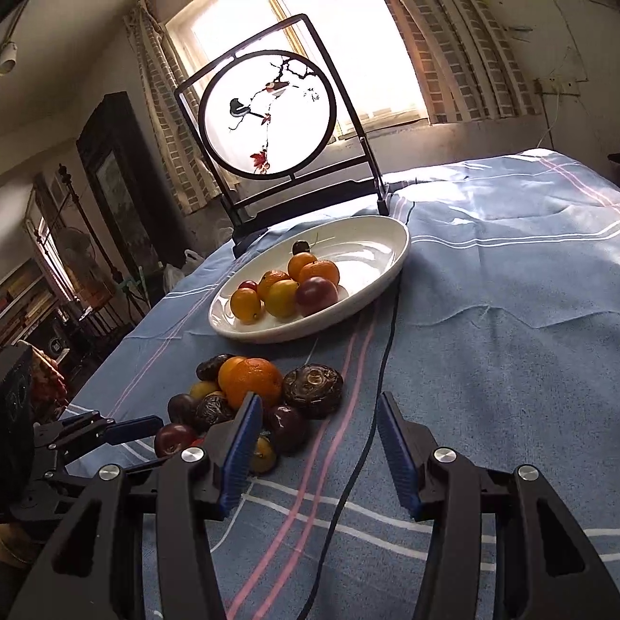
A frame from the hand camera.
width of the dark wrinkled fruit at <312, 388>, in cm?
4.1 cm
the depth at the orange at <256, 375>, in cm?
19.6 cm
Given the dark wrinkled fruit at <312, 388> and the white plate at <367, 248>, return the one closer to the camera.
the dark wrinkled fruit
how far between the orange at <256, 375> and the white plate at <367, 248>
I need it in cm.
23.9 cm
